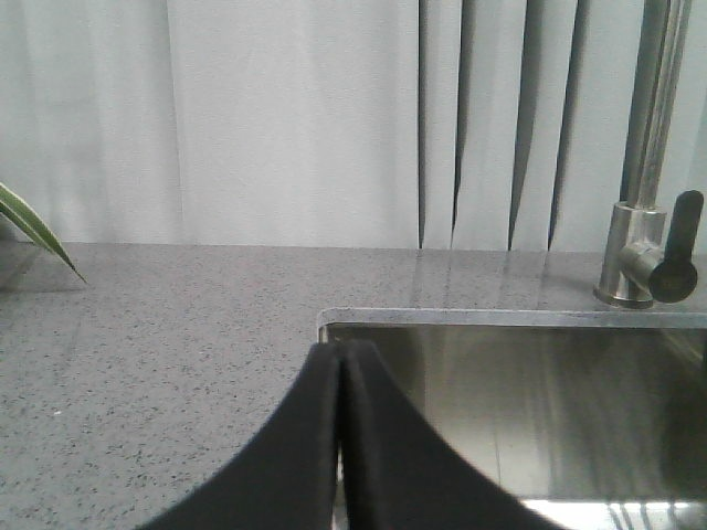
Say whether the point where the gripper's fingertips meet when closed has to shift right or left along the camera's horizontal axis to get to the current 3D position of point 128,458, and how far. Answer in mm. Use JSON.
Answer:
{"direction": "left", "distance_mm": 113}

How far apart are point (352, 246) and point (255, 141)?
166mm

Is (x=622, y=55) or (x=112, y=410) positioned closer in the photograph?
(x=112, y=410)

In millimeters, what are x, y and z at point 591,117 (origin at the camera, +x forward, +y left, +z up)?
(607, -279, 137)

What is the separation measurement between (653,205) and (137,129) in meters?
0.519

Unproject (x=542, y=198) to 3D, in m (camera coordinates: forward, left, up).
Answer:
(0.635, -0.236, 0.051)

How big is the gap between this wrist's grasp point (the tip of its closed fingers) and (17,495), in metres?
0.236

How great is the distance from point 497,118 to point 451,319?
24.5cm

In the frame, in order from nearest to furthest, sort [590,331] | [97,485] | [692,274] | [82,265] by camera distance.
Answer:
[97,485] < [692,274] < [590,331] < [82,265]

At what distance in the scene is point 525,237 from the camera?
652mm

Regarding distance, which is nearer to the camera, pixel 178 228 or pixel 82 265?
pixel 82 265

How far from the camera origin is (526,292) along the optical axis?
54.0 centimetres

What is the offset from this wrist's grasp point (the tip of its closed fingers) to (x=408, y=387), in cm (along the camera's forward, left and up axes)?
(36.9, -6.1, -10.0)

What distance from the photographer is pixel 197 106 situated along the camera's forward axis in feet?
1.930

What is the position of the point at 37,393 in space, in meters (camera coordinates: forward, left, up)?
(0.349, 0.192, -0.096)

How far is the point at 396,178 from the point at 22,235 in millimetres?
431

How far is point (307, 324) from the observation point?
458mm

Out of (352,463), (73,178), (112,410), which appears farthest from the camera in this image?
(73,178)

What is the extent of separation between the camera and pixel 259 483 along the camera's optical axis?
0.067 metres

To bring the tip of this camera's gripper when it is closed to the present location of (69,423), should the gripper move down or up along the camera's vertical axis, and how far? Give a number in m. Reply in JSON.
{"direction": "down", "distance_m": 0.077}

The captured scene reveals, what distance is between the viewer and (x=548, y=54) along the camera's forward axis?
1.923ft

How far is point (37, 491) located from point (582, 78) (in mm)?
604

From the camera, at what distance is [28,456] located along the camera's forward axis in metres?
0.295

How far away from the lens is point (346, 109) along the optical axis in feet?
1.976

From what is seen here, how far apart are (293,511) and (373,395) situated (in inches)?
1.31

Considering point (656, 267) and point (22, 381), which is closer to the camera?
point (22, 381)

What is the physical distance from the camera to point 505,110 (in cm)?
60.2
